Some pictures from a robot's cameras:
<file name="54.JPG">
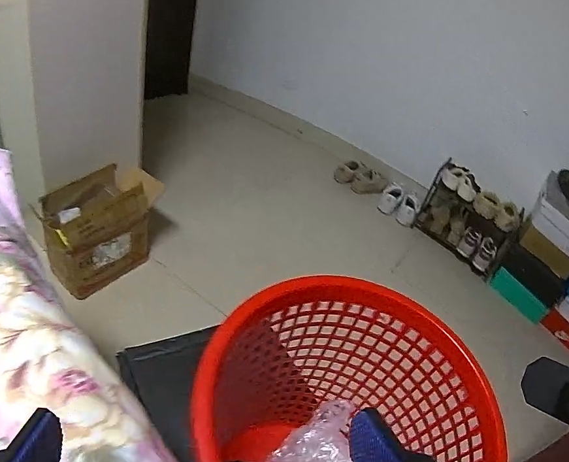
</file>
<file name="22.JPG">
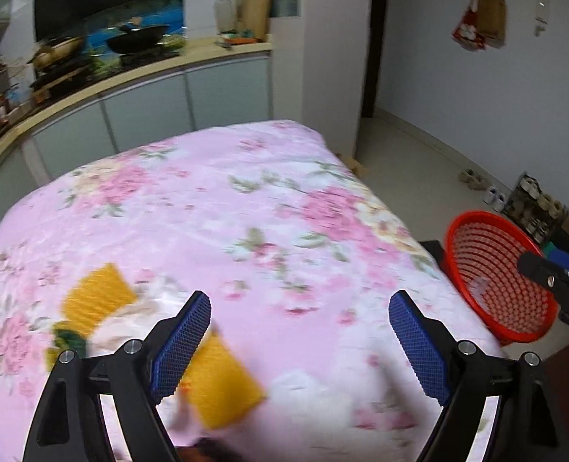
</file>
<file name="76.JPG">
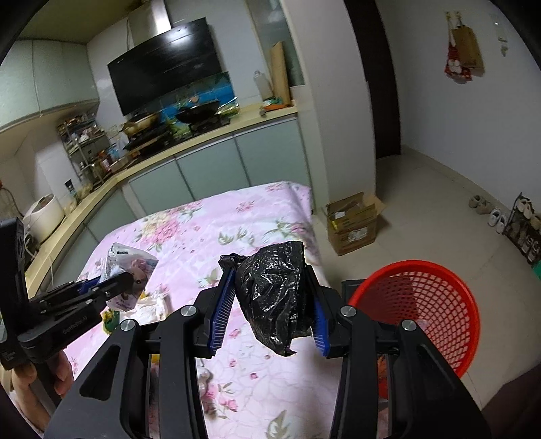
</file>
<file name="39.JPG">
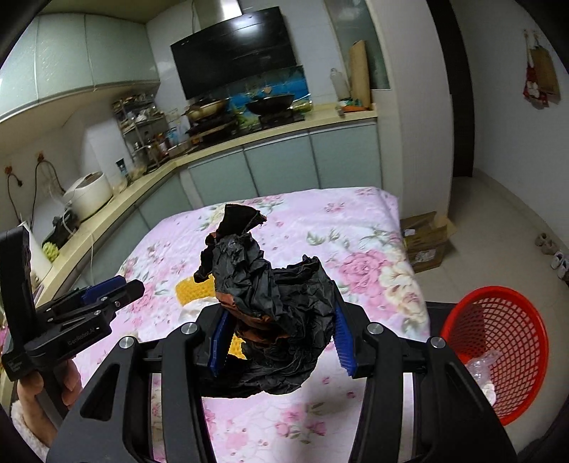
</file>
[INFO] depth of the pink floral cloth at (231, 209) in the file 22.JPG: 0.28 m.
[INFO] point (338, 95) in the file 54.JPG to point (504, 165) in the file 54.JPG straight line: 0.83 m.
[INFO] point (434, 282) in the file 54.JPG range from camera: 1.42 m.
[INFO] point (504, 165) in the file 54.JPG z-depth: 1.54 m.
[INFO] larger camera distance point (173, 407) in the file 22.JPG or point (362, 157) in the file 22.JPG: Point (362, 157) in the file 22.JPG.
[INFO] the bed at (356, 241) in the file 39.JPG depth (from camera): 0.34 m.
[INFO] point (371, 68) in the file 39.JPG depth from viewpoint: 0.79 m.
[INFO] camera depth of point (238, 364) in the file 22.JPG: 0.16 m.
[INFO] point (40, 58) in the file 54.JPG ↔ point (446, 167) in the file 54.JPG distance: 1.43 m.
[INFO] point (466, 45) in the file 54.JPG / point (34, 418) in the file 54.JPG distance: 1.80 m.
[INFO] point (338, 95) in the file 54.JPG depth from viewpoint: 1.88 m.
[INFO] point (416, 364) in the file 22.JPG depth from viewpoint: 0.08 m.
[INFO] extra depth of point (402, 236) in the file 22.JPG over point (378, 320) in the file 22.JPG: 0.06 m.
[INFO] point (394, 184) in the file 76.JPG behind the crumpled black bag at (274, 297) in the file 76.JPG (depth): 1.42 m.
